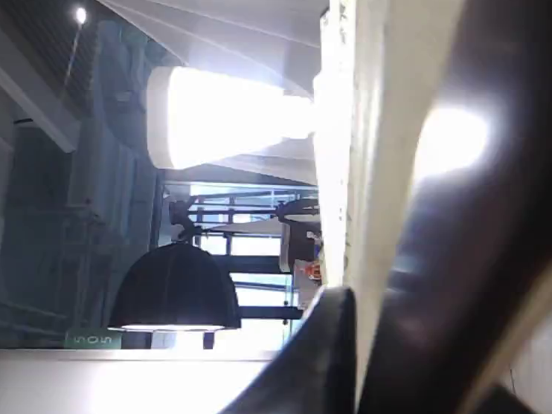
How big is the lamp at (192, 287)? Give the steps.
Actual size ≈ 71.1 cm
Edge pixels: (120, 287), (233, 287)
Size in the image = 233 − 120 = 113 px
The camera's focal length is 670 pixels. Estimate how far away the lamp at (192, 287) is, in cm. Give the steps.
Depth = focal length × actual size ÷ size in the image = 670 × 71.1 ÷ 113 = 421.6 cm
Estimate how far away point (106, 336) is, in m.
5.06
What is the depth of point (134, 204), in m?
5.82
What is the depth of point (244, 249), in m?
4.99
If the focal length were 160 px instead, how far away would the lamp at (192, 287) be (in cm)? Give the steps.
Depth = focal length × actual size ÷ size in the image = 160 × 71.1 ÷ 113 = 100.7 cm
